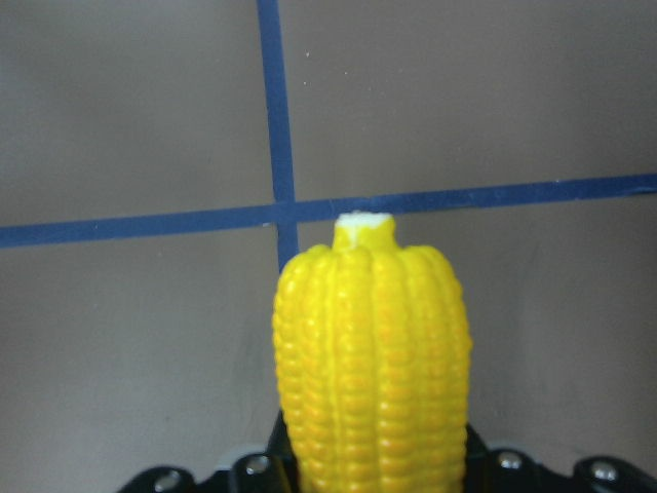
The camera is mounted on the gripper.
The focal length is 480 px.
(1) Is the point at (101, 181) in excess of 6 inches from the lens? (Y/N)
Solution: Y
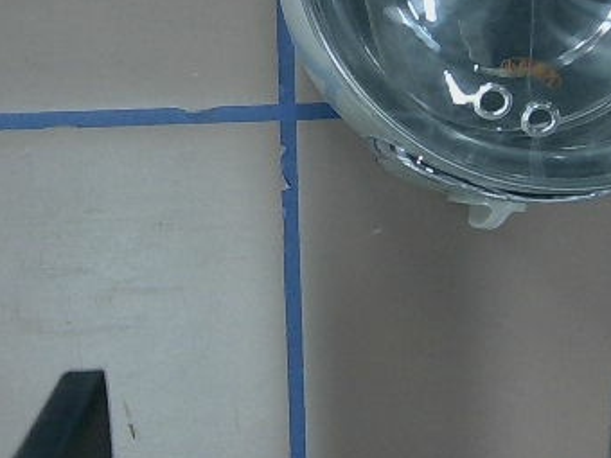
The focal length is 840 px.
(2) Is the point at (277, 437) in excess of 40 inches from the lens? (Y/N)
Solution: N
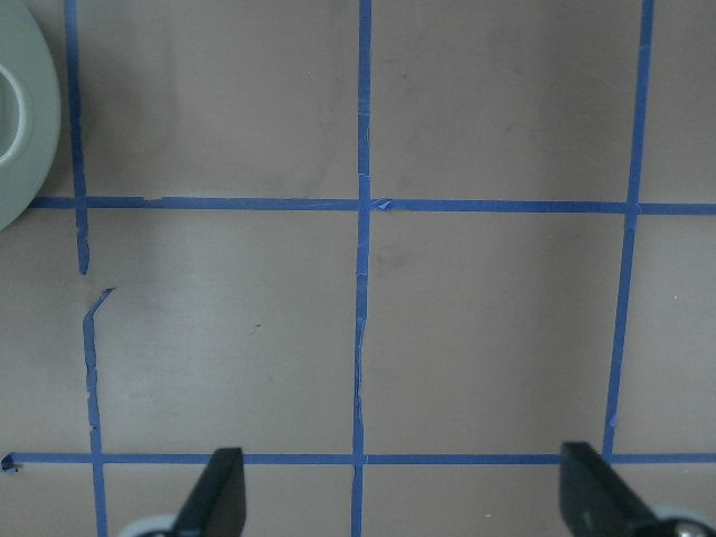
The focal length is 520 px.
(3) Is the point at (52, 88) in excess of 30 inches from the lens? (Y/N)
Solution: N
